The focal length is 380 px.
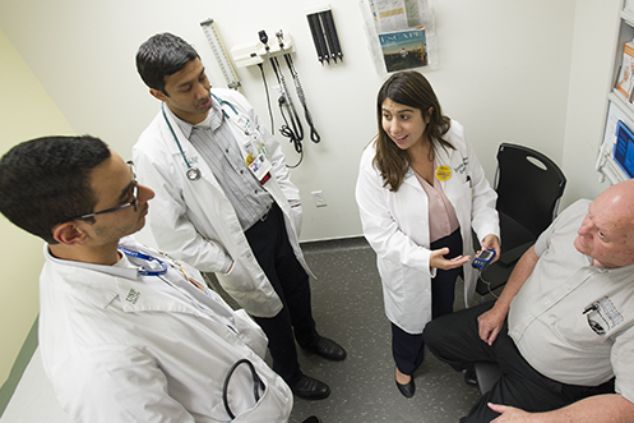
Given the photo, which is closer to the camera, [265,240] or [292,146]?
[265,240]

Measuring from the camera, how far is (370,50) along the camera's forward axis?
204 centimetres

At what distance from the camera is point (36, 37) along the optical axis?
2254mm

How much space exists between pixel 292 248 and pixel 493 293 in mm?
976

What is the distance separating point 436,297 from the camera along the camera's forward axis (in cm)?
175

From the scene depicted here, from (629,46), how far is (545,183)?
1.96 ft

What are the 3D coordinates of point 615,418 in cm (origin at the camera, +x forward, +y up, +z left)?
(99, -56, -80)

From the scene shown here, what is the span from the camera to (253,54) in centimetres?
205

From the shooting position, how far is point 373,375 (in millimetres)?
2063

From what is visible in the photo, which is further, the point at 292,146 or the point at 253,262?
the point at 292,146

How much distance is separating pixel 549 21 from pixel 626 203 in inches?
49.7

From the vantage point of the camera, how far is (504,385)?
135cm

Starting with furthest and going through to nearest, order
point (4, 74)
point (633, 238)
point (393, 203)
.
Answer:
point (4, 74) → point (393, 203) → point (633, 238)

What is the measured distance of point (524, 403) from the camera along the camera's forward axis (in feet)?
4.16

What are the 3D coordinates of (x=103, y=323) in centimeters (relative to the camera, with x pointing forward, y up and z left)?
(93, -26, 50)

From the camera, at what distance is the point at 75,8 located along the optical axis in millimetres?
2126

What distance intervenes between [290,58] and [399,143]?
3.39 feet

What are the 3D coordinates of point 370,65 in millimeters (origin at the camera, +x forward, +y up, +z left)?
(2099, 800, -297)

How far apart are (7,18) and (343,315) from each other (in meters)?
2.54

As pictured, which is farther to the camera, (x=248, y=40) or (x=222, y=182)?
(x=248, y=40)

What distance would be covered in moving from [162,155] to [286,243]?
2.39ft

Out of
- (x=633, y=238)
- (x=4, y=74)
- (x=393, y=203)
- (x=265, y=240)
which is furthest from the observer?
(x=4, y=74)

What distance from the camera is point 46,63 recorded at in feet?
7.68
